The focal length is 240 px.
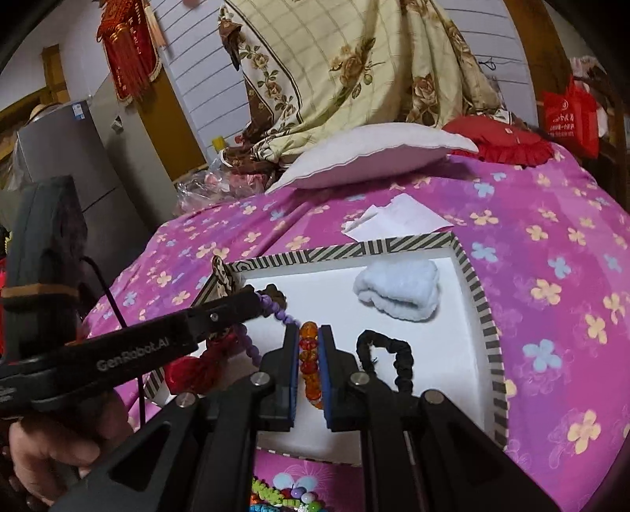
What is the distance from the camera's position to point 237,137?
1.037 metres

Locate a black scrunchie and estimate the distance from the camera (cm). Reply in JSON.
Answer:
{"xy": [398, 355], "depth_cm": 18.1}

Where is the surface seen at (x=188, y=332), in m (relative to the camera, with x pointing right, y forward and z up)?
(-0.050, 0.093, -0.027)

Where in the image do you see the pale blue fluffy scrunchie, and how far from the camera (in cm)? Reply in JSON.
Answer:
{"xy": [398, 294], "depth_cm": 20.1}

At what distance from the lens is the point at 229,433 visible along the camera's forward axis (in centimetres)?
5.2

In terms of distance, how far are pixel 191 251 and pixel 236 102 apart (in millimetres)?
870

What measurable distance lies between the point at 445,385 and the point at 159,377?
295mm

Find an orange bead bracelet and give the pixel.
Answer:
[309, 355]

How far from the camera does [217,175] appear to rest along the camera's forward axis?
0.901m

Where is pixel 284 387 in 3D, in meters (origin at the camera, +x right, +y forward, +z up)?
(-0.007, 0.076, -0.041)

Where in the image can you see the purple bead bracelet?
[280, 313]

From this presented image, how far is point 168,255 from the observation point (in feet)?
2.016

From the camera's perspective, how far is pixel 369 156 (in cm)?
39.3

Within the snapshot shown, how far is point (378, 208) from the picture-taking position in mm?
380

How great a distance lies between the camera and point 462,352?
165mm

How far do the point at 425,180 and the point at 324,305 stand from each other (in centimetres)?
34.5

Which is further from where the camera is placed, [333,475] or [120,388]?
[120,388]

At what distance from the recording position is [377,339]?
0.647 ft

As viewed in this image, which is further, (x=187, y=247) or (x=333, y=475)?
(x=187, y=247)

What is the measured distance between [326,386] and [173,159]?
156.5 centimetres

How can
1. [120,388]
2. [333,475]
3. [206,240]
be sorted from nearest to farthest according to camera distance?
[333,475] < [120,388] < [206,240]
